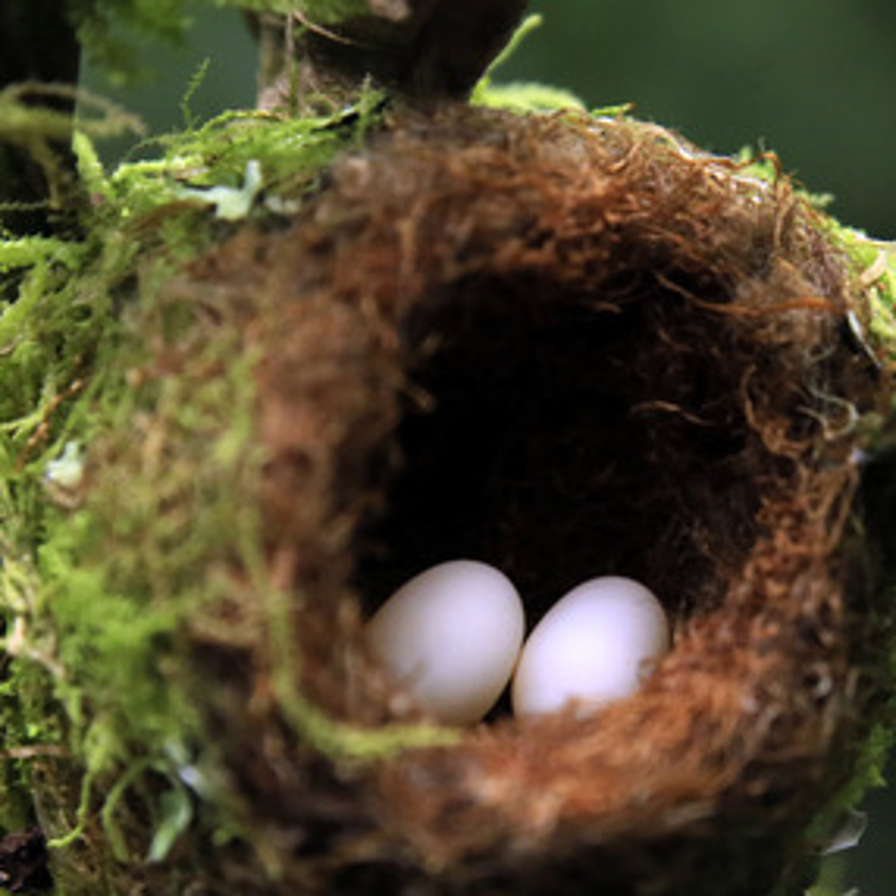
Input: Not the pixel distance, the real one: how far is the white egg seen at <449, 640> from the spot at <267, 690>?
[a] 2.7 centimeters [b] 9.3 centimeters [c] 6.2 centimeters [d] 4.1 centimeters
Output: d
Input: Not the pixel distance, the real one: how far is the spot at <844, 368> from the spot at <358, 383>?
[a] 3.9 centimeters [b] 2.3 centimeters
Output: a
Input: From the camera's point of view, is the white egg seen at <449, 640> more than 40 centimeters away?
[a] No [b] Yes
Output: a
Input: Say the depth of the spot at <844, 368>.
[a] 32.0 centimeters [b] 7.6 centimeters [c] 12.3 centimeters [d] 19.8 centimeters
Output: d
